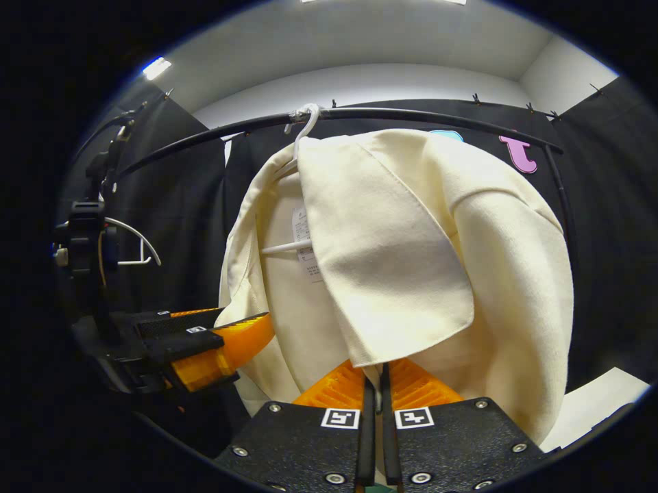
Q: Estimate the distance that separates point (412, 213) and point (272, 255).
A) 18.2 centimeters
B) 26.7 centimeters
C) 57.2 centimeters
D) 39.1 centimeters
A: A
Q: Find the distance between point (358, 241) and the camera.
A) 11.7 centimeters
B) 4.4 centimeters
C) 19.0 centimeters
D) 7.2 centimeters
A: A
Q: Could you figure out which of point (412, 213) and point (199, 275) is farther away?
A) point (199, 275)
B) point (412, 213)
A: A
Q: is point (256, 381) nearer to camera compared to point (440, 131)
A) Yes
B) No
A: A
